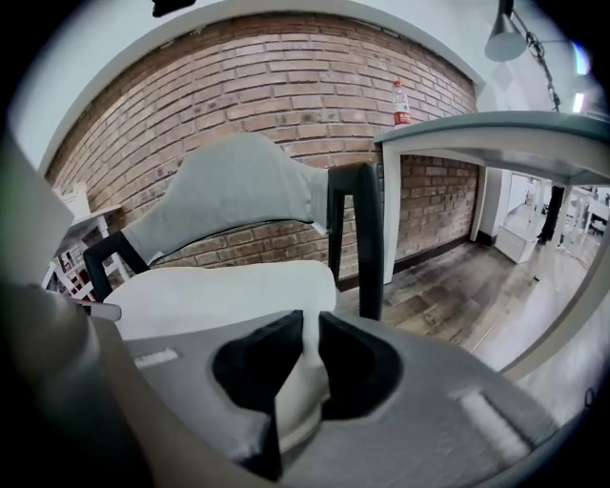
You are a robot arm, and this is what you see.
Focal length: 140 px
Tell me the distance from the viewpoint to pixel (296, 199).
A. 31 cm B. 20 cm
A
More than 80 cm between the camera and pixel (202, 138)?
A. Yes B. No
B
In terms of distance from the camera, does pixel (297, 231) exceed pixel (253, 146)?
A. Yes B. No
A
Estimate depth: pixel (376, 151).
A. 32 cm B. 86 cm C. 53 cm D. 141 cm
C
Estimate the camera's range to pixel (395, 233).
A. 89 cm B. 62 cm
B
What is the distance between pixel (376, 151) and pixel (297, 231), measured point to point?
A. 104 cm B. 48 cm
B
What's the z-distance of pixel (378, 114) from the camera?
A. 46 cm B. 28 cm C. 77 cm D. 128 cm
A
